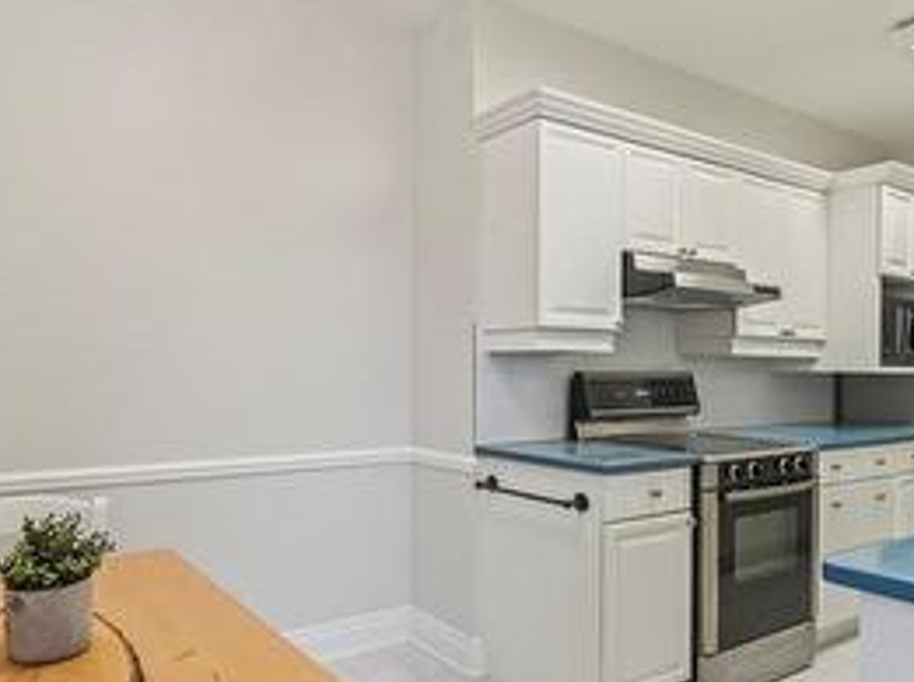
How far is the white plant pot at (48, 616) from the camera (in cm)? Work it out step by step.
Opposite edges: (3, 622), (93, 622)
Physical size ≈ 13.9 cm
Apparent size = 93 − 3 = 90 px
Focal length ≈ 690 px
Depth = focal length × physical size / apparent size = 690 × 13.9 / 90 = 106.6 cm
